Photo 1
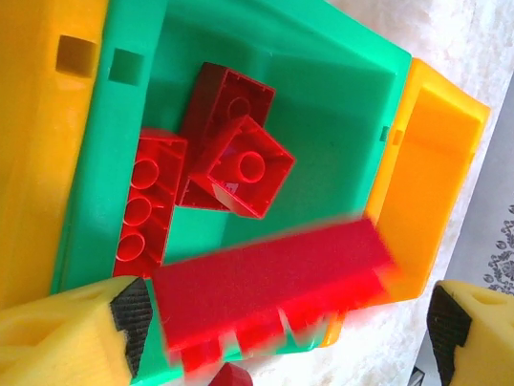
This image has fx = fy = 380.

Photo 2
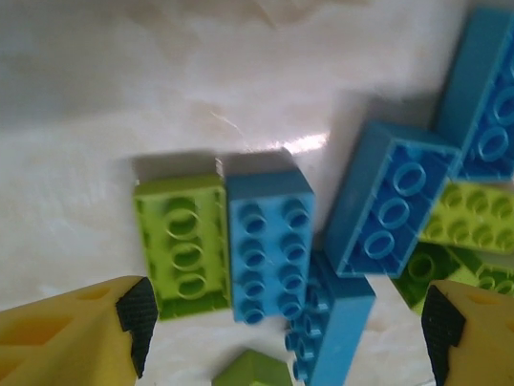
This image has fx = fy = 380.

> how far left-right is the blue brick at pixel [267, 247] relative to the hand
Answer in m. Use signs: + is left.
0.008
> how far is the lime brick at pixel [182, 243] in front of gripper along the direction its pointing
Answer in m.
0.046
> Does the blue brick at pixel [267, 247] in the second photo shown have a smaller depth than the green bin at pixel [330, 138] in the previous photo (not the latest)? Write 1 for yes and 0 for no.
1
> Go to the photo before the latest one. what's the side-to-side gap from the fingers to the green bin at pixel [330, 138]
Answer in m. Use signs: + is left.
-0.019
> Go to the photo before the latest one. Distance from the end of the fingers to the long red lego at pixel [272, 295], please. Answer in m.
0.005
